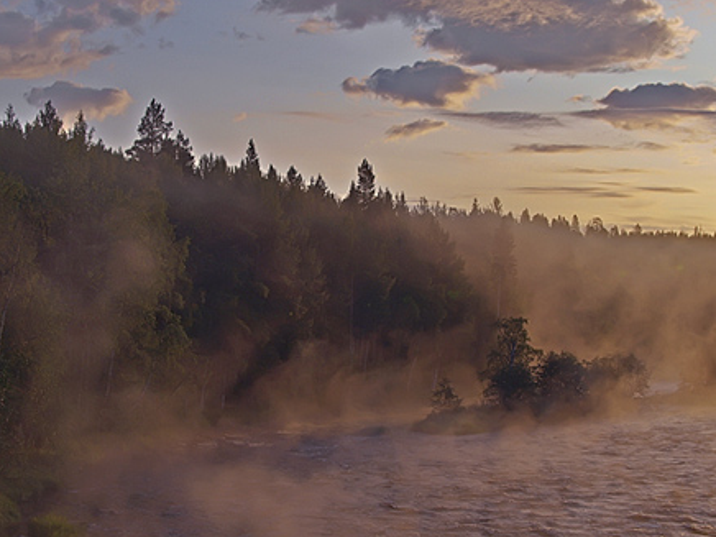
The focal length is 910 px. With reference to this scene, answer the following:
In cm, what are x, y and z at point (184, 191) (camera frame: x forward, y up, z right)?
(7330, 615, -1393)

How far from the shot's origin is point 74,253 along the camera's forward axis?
155 ft

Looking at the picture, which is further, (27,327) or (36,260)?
(36,260)

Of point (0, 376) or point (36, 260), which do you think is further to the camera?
point (36, 260)

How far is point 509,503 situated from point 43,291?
855 inches

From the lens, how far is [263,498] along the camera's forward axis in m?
39.5

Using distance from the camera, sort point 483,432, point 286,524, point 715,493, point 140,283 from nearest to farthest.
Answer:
1. point 286,524
2. point 715,493
3. point 140,283
4. point 483,432

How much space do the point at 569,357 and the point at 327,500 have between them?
122 ft

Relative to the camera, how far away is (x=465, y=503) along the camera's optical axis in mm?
38353

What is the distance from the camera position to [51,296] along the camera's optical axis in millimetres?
39887

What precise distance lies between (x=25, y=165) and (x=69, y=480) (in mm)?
19044

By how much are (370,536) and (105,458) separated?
70.6ft

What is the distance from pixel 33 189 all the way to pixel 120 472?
14.9m

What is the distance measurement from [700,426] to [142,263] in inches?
1598

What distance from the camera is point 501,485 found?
140 feet

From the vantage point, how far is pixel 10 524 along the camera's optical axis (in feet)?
103

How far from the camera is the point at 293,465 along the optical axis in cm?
4909

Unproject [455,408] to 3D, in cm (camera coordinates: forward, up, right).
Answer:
(7019, -1078, 750)

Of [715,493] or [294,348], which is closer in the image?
[715,493]

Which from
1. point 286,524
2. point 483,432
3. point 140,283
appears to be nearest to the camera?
point 286,524

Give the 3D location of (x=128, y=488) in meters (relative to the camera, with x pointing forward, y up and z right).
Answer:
(40.75, -10.00, -10.40)

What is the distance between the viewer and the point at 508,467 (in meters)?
48.5

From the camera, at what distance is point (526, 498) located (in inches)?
1551
